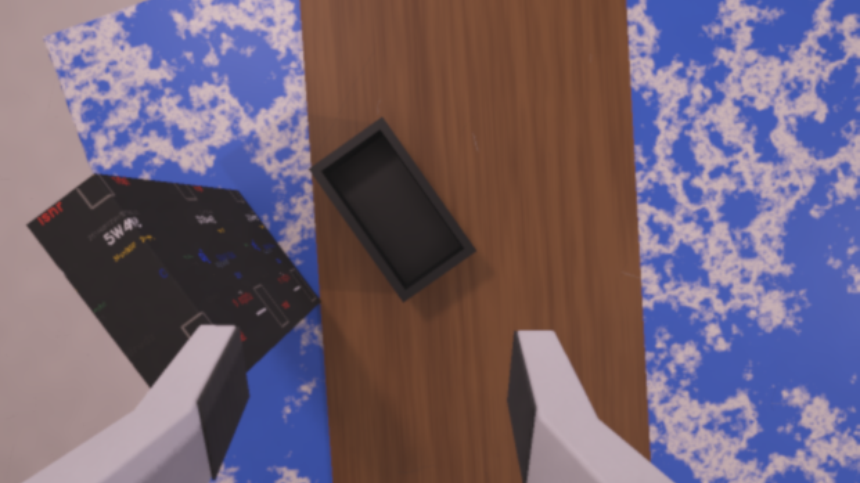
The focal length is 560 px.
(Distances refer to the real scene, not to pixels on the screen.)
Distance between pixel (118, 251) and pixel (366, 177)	17 centimetres
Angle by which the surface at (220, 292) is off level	90°
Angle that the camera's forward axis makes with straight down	3°
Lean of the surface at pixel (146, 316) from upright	90°
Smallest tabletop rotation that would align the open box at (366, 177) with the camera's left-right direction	55°
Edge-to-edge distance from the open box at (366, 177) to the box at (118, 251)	4 centimetres
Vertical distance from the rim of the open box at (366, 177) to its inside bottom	3 centimetres
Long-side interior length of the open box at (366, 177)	8 centimetres
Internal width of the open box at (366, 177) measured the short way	4 centimetres
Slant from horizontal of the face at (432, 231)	0°
